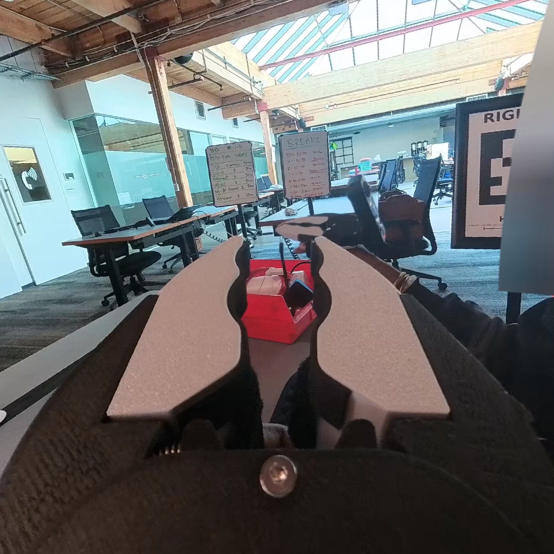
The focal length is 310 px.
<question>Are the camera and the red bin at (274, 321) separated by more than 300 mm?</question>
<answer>yes</answer>
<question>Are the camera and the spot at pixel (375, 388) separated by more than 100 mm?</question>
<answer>no</answer>
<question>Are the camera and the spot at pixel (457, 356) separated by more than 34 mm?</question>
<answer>yes</answer>
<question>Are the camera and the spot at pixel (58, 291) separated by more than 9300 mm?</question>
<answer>no</answer>
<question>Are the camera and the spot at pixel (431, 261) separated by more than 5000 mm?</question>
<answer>no</answer>
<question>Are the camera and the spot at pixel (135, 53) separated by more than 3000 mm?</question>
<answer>yes</answer>
